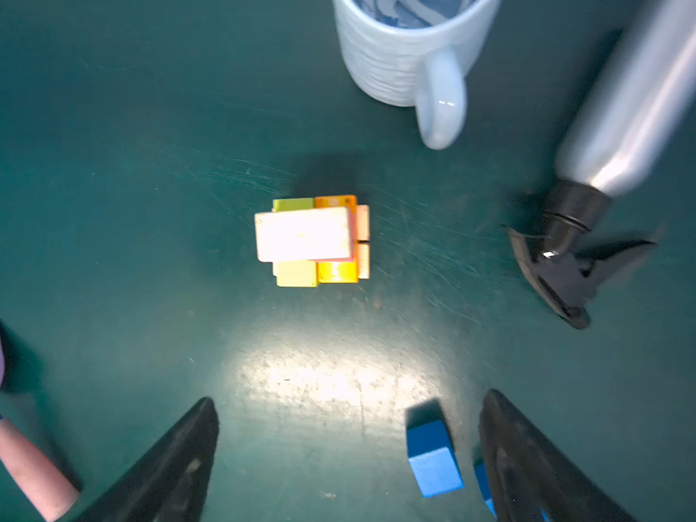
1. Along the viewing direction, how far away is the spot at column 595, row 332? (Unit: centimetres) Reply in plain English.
The spot at column 595, row 332 appears at a camera distance of 22.9 cm.
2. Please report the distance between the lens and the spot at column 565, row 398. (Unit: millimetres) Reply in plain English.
Looking through the camera, the spot at column 565, row 398 is about 238 mm away.
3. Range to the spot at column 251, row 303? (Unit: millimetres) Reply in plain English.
From the viewpoint of this photo, the spot at column 251, row 303 is 262 mm away.
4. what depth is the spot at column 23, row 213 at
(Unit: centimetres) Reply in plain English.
Seen from the camera, the spot at column 23, row 213 lies at a depth of 28.1 cm.
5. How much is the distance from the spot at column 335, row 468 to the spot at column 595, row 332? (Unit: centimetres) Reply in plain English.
The vector from the spot at column 335, row 468 to the spot at column 595, row 332 has a length of 22.5 cm.
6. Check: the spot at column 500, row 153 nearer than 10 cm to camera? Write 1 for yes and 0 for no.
0
